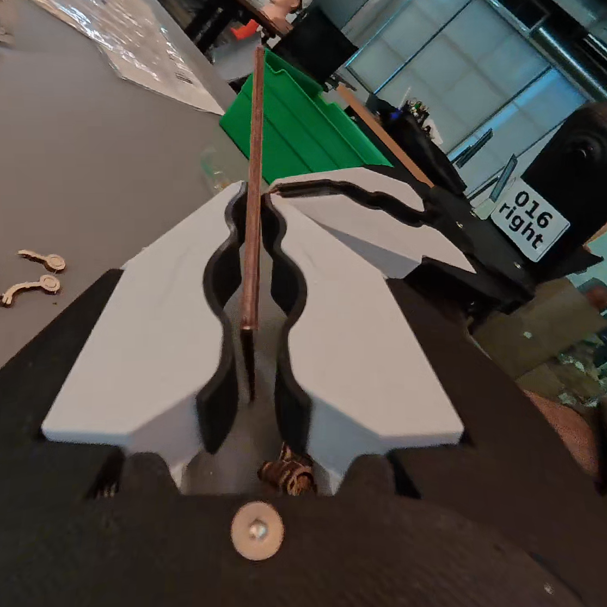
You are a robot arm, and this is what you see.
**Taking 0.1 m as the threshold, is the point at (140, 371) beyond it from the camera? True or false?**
false

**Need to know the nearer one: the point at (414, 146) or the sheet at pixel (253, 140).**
I'd say the sheet at pixel (253, 140).

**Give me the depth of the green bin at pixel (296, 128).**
It's roughly 0.461 m from the lens.

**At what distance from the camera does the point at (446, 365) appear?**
Roughly 0.080 m from the viewpoint.

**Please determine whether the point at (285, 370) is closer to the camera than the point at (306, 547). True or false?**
false

